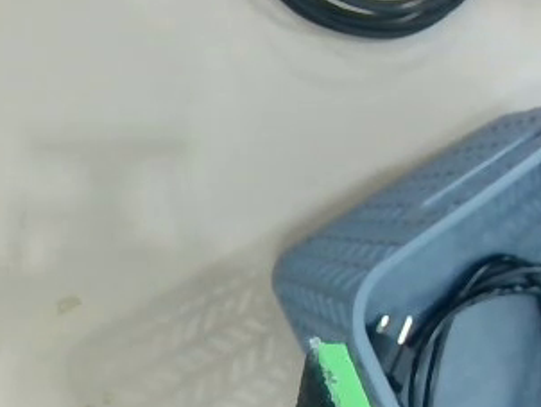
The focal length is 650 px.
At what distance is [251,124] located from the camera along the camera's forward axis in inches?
13.71

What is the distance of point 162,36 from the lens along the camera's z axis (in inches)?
13.06

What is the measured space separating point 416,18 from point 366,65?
1.63 inches

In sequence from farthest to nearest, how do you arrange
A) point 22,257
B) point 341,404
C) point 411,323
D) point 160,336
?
point 411,323
point 160,336
point 22,257
point 341,404

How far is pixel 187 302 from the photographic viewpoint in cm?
34.0

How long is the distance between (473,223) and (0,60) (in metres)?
0.289

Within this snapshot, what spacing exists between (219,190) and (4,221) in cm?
11.3

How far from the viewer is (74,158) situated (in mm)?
320

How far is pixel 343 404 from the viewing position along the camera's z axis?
107 millimetres

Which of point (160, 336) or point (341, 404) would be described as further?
point (160, 336)

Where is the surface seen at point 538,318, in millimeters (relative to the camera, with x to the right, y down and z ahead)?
(181, 77, 409)

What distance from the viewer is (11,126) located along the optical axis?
1.014 feet

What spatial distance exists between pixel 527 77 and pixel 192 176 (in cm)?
23.4

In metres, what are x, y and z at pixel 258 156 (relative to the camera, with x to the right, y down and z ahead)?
(-0.006, -0.025, 0.350)

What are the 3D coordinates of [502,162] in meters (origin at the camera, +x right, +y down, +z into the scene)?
(0.107, -0.018, 0.287)

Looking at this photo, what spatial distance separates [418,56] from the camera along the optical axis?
1.245 feet

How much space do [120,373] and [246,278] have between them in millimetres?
84

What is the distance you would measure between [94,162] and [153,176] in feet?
0.103

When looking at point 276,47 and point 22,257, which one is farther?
point 276,47

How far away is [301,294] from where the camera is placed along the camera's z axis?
1.018 ft

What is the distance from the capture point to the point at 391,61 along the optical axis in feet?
1.226

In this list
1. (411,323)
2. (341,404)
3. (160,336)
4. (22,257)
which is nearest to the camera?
(341,404)
